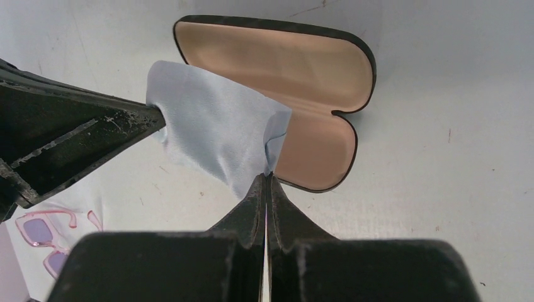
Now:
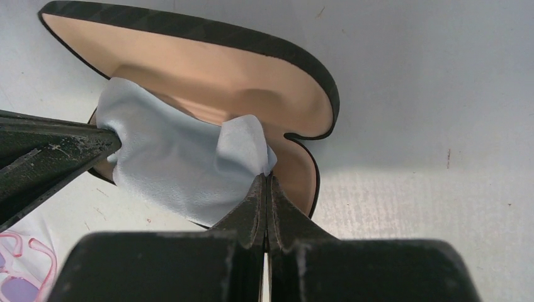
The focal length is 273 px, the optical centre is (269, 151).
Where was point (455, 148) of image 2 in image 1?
[454, 127]
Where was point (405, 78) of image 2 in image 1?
[419, 77]
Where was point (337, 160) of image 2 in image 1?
[367, 137]
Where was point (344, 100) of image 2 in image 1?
[375, 92]
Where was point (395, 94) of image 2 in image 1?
[412, 88]
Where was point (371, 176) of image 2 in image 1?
[392, 149]
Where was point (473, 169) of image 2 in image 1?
[467, 142]
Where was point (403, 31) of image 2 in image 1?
[418, 46]
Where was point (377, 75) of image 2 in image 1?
[399, 74]
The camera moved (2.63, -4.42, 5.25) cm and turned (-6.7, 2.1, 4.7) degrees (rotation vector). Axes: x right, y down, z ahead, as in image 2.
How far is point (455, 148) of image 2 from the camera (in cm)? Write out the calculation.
In image 1: (454, 127)
Lens distortion: small
Without the rotation = (454, 127) rotated by (6.7, -2.1, -4.7) degrees = (439, 81)
Shift in y = 81 - 148 = -67 px
Pixels from centre = 81 - 151 = -70 px
Depth = (focal length * move down - pixels from centre * move ahead) / shift = (273 * (-4.42) - (-70) * 5.25) / (-67) = (-1206.66 - (-367.5)) / (-67) = -839.16 / (-67) = 12.5 cm
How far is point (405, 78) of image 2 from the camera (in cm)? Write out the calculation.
In image 1: (419, 77)
Lens distortion: small
Without the rotation = (419, 77) rotated by (6.7, -2.1, -4.7) degrees = (404, 31)
Shift in y = 31 - 78 = -47 px
Pixels from centre = 31 - 151 = -120 px
Depth = (focal length * move down - pixels from centre * move ahead) / shift = (273 * (-4.42) - (-120) * 5.25) / (-47) = (-1206.66 - (-630)) / (-47) = -576.66 / (-47) = 12.3 cm
